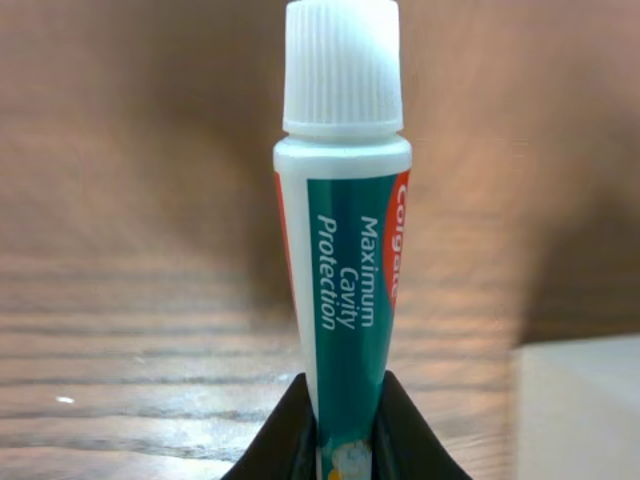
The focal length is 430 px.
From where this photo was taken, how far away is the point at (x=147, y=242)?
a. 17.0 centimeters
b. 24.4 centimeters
a

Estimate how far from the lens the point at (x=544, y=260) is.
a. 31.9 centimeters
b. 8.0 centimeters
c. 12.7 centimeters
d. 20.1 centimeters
d

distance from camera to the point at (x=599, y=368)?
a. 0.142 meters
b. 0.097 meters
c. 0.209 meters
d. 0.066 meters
c

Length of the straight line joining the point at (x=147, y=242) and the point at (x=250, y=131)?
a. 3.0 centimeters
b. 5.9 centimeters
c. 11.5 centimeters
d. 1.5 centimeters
b

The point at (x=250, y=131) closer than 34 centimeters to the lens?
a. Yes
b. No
a

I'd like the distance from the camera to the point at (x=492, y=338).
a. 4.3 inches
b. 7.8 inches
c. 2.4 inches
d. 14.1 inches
b

